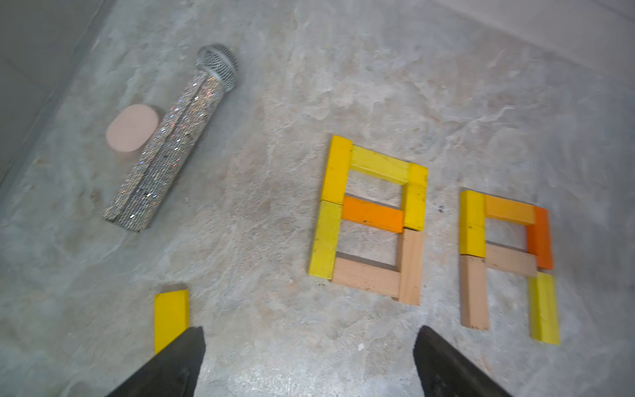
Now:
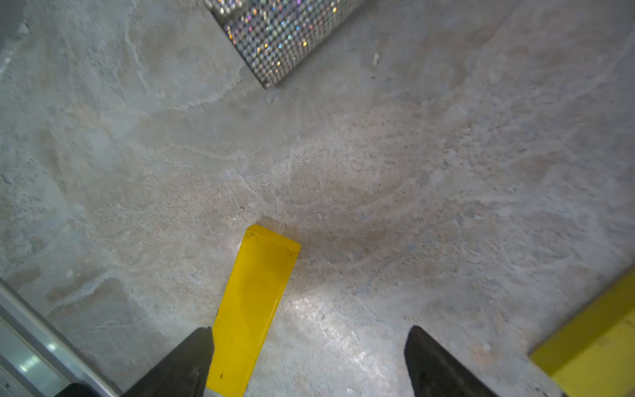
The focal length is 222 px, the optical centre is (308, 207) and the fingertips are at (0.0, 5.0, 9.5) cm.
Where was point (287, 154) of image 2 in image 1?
[164, 252]
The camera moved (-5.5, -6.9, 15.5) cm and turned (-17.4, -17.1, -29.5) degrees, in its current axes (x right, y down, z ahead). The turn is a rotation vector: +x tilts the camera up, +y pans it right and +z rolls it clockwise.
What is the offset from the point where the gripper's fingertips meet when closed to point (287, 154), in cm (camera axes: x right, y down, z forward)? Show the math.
In image 1: (164, 252)
Lens distortion: small, but non-square pixels can throw off triangulation
Depth ~ 11.8 cm
Right of the camera = (x - centre x) * depth / focal length = (287 - 308) * 11.8 / 222 = -1.1 cm
Down from the camera = (y - centre y) * depth / focal length = (154 - 207) * 11.8 / 222 = -2.8 cm
From the fingertips = (right, down, depth) - fingertips = (-1.1, -2.8, 11.8) - (0.0, 5.0, 9.5) = (-1.1, -7.8, 2.3) cm
Would closing now pinch that exact spot? no
